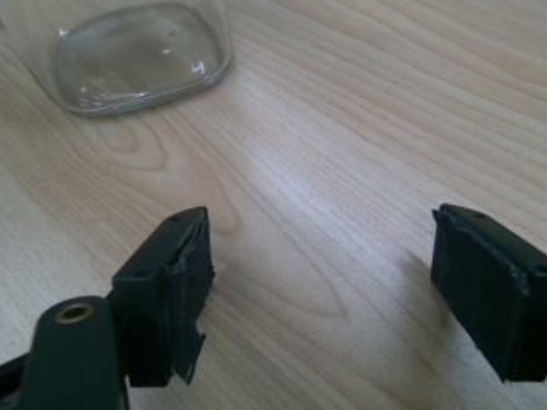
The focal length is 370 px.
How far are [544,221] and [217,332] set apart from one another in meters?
0.105

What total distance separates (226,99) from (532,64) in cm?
12.9

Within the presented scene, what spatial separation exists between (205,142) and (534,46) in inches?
5.79

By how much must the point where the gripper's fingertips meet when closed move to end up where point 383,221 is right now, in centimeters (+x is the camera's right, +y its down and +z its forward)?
(2.0, -0.1, 0.3)

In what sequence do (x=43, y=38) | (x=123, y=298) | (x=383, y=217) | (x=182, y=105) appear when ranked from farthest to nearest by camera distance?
(x=43, y=38), (x=182, y=105), (x=383, y=217), (x=123, y=298)

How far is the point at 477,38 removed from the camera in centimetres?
15.9

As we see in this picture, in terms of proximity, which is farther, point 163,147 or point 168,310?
point 163,147

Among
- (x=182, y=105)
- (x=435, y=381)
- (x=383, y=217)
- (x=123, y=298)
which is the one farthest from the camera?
(x=182, y=105)

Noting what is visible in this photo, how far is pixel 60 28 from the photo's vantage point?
0.172 meters

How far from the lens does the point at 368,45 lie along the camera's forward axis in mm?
159

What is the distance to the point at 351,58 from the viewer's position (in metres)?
0.155

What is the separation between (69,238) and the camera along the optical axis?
116 millimetres

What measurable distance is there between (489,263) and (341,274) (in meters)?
0.045

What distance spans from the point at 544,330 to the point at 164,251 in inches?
2.68

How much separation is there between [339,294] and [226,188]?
0.163 ft

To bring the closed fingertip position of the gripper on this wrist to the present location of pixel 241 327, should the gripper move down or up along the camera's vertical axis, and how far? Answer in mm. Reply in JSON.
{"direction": "down", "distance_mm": 26}

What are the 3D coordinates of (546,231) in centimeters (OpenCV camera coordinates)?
(8.5, 0.8, 11.1)

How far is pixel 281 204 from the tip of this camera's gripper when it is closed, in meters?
0.016

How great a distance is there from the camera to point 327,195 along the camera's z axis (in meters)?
0.120

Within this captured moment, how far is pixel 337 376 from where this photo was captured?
9.3 centimetres

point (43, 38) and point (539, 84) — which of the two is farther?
point (43, 38)

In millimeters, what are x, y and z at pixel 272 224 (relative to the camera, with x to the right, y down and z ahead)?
(0, 6, 116)

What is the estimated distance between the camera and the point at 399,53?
156 millimetres

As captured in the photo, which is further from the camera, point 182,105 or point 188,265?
point 182,105

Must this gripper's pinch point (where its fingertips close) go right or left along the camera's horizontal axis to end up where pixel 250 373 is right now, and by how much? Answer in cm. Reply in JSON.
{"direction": "left", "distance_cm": 2.0}

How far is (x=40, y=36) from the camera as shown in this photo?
0.170m

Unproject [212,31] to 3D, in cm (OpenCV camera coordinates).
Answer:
(-2.6, -7.6, 16.4)
